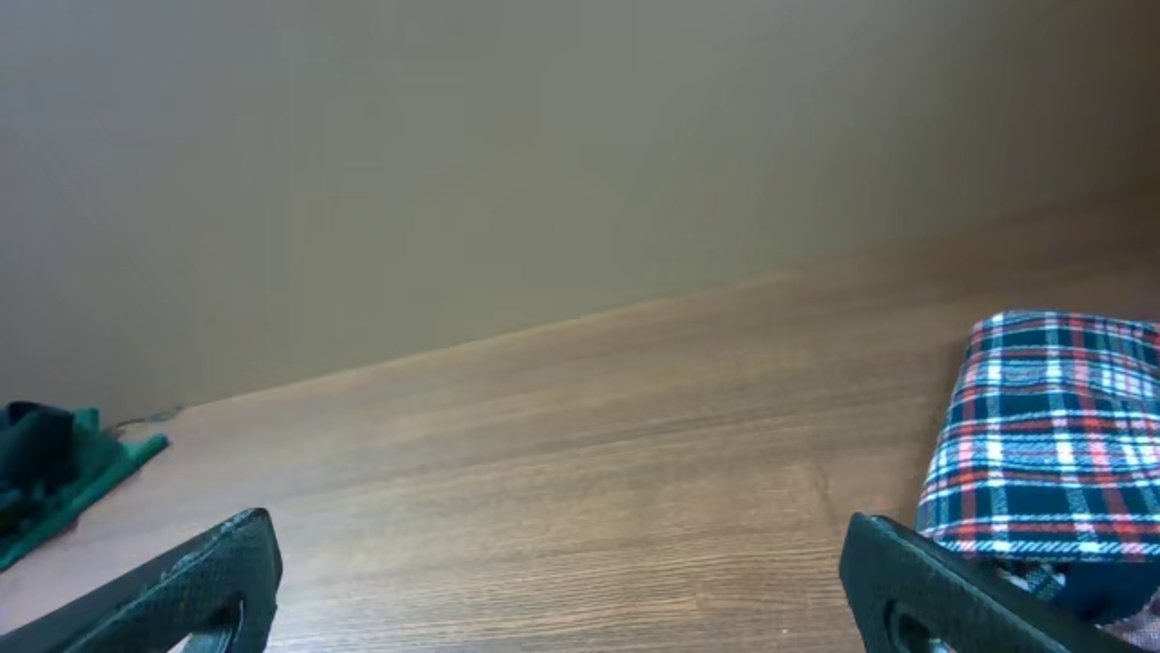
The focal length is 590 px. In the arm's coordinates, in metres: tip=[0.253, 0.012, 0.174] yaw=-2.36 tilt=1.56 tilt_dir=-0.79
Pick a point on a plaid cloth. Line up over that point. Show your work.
Plaid cloth: pixel (1046, 441)
Where the gripper would land: below the picture
Offset right in the picture ≈ 0.188 m
Offset up in the picture ≈ 0.157 m
Picture right, in the arm's axes = (cos(yaw), sin(yaw)) = (cos(-2.36), sin(-2.36)) = (-0.710, -0.704)
Picture up, in the arm's axes = (-sin(yaw), cos(yaw)) = (0.704, -0.710)
Move = offset right × picture right + offset up × picture up = 0.188 × (-0.710, -0.704) + 0.157 × (0.704, -0.710) = (-0.023, -0.244) m
New position = tip + move = (0.253, 0.012) + (-0.023, -0.244) = (0.230, -0.232) m
Distance to move = √((-0.023)² + (-0.244)²) = 0.245 m
Lined up already (within 0.02 m)? 0.245 ≥ 0.02, so no
